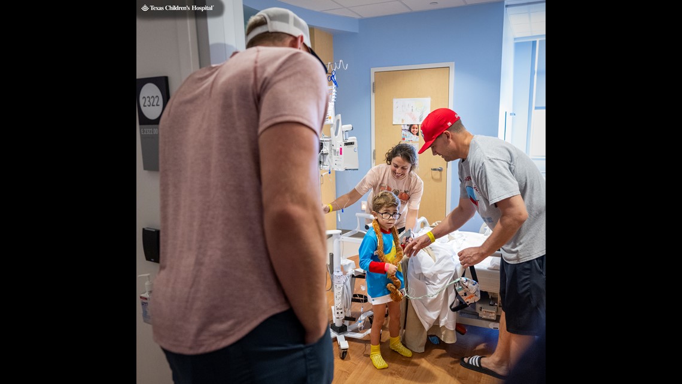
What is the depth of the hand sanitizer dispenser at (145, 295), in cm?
120.4
